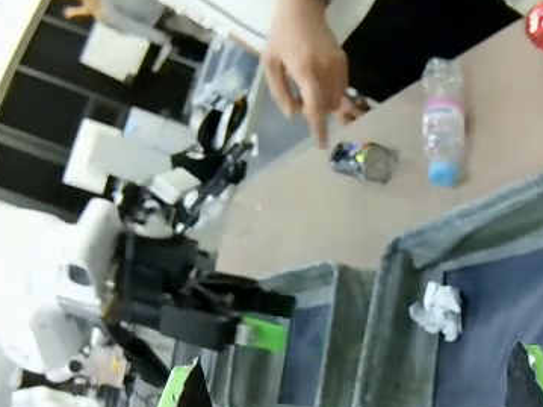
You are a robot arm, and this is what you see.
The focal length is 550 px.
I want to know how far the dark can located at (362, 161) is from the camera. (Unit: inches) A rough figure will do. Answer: Around 29 inches.
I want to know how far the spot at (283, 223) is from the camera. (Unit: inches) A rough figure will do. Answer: Around 41 inches.
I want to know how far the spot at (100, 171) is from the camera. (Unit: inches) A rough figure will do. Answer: Around 182 inches.
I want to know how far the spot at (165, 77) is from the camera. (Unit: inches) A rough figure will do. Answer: Around 246 inches.
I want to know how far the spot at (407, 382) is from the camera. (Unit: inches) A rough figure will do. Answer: Around 22 inches.
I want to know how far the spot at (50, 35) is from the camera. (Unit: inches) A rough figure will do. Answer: Around 227 inches.
